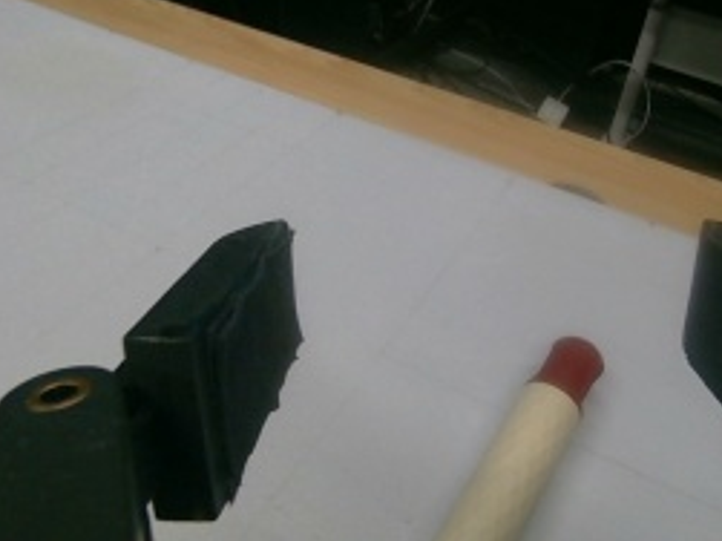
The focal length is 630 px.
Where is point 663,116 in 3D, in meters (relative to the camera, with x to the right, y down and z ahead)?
(0.885, -0.451, 1.720)

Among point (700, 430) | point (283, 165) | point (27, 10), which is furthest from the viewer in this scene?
point (27, 10)

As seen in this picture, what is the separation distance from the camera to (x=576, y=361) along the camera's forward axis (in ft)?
0.740

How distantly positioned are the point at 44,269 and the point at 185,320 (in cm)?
25.0

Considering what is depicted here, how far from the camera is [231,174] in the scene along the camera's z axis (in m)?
0.346

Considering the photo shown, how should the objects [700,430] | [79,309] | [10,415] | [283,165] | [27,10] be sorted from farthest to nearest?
1. [27,10]
2. [283,165]
3. [79,309]
4. [700,430]
5. [10,415]

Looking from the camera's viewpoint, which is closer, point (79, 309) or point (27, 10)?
point (79, 309)

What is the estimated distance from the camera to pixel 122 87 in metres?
0.411

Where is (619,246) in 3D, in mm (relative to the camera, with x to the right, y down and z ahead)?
(134, -12, 309)

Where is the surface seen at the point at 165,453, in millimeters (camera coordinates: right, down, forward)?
(-21, 20, 73)

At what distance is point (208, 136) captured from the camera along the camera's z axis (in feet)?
1.224

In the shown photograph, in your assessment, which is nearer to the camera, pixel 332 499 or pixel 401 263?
pixel 332 499

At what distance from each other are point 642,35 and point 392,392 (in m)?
1.480

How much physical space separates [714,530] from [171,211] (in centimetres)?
27.2

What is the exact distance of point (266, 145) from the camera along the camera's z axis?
36.8 centimetres

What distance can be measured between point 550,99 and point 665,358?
1.614 metres

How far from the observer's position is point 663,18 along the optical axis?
1.392 m

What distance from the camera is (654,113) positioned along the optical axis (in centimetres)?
171.6

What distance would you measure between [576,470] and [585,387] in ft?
0.098

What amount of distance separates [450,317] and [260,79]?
27.0cm

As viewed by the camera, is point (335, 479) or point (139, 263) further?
point (139, 263)

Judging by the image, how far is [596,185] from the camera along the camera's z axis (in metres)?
0.374

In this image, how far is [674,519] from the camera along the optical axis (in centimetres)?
20.6
